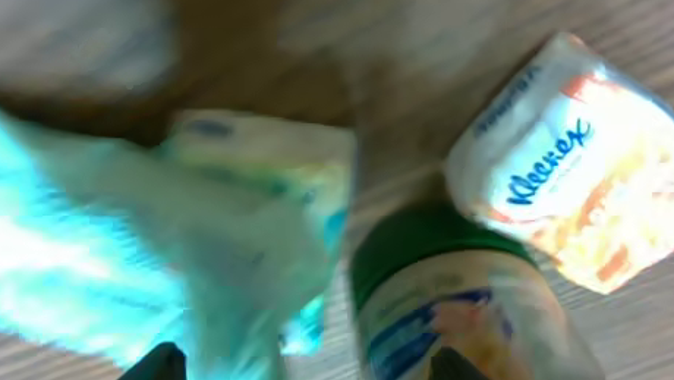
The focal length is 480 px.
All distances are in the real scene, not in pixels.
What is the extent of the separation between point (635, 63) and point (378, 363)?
117 millimetres

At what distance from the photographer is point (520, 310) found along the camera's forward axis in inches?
5.07

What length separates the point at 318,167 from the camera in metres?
0.125

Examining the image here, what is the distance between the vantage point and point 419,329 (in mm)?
129

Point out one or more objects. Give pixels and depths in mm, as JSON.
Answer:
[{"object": "packet", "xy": [119, 241], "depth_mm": 113}, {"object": "green-lidded jar", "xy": [471, 317], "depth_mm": 126}, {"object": "Kleenex pack", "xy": [602, 167], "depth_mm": 129}]

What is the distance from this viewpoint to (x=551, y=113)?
12.5 cm

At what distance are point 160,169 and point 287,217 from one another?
0.035 meters

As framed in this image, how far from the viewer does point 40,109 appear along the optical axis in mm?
132

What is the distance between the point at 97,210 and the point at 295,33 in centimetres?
6.8

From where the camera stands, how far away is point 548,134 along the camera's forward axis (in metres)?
0.127

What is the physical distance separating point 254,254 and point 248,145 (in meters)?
0.028

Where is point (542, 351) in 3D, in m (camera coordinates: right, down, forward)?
(0.052, 0.040, 0.120)

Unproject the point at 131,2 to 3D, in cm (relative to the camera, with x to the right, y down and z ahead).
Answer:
(-5.2, -4.8, 11.9)

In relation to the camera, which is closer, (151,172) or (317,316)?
(151,172)

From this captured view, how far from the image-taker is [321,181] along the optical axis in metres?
0.126

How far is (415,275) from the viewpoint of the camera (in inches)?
5.60

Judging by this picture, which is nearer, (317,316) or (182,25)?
(182,25)
